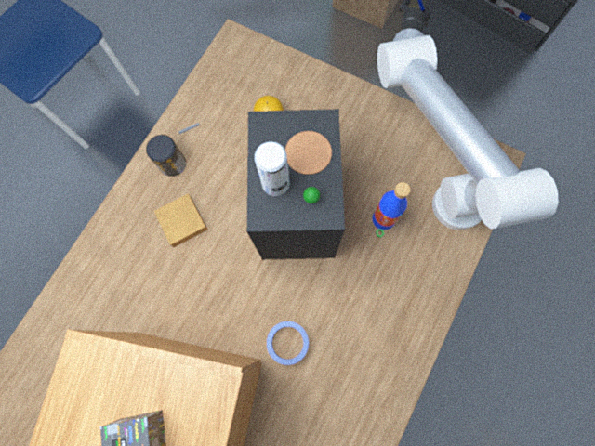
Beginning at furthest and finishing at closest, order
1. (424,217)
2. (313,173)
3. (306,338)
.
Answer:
(424,217) → (306,338) → (313,173)

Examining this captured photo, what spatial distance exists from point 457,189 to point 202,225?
2.049 ft

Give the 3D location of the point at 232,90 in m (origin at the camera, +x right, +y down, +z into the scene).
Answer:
(-0.185, -0.379, 1.235)

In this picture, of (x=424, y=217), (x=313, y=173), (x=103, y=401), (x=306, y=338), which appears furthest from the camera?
(x=424, y=217)

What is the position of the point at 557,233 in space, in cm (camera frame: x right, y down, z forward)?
(121.7, 5.0, 202.4)

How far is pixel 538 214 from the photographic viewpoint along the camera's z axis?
32.08 inches

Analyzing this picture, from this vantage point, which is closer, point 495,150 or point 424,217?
point 495,150

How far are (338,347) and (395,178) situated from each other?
18.19 inches

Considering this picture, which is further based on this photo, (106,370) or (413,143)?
(413,143)

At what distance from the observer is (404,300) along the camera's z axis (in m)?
1.07

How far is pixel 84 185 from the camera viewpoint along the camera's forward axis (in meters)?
2.13

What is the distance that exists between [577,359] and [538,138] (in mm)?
1047

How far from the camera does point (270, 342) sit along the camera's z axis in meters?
1.03

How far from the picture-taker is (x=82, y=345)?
2.438ft

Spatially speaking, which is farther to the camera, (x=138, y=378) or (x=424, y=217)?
(x=424, y=217)

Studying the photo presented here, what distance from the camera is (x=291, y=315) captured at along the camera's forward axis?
106.7cm

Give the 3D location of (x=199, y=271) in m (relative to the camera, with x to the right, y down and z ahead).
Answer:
(-0.250, 0.124, 1.100)

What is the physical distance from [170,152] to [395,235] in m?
0.60

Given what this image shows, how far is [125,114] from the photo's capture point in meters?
2.23

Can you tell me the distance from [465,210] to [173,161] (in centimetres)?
72.0

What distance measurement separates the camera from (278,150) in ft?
2.33

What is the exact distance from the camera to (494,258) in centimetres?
199.9

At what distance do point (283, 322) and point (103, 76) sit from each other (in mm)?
1897
